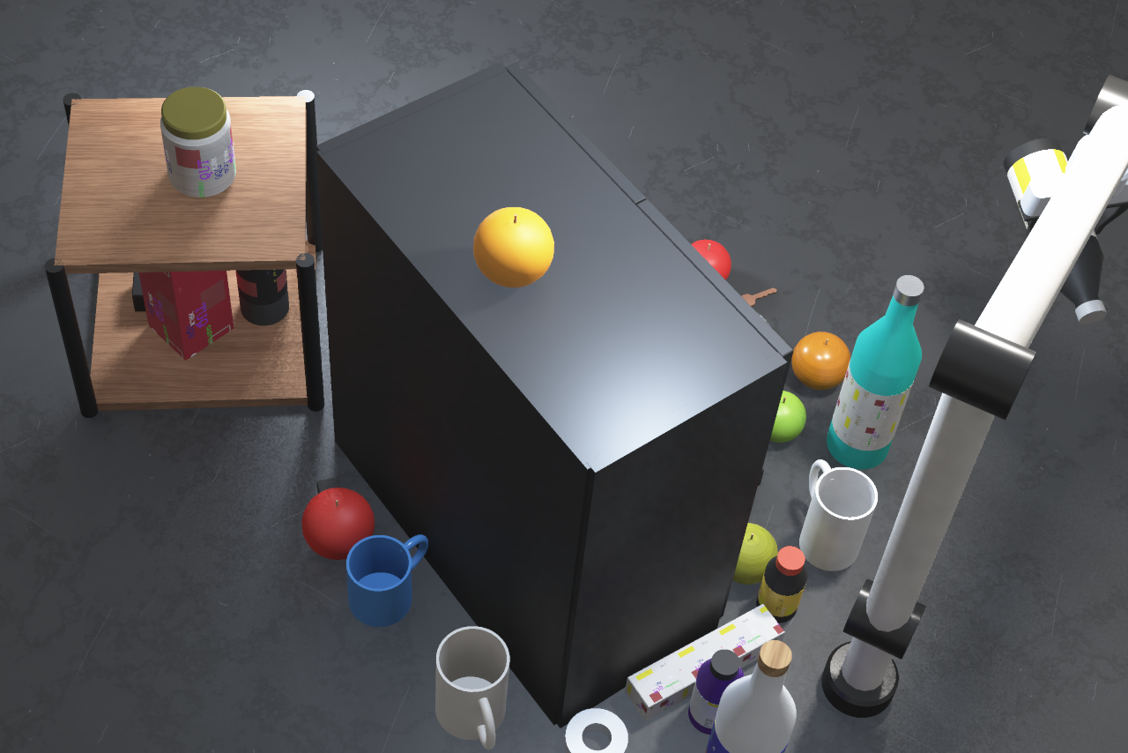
Tell me the distance from the camera to the spot at [788, 158].
=> ~2.53 m
Work out how far the spot at [456, 268] is from the camera's viewpoint.
=> ~1.73 m
How far does the camera sit from the key at [758, 296]?
=> ~2.38 m
What margin of depth does the spot at [125, 351] have over the spot at [380, 314]?
=> ~0.38 m
Distance, the spot at [788, 158] to the bottle at [878, 382]?
=> ~0.54 m
I'd like to know the distance between the box at [686, 661] and the spot at [1007, 455].
=> ~0.52 m
What is the depth value of the bottle at [878, 382]?
=> ~2.09 m
The box at [686, 661] — depth?
=> ~2.02 m
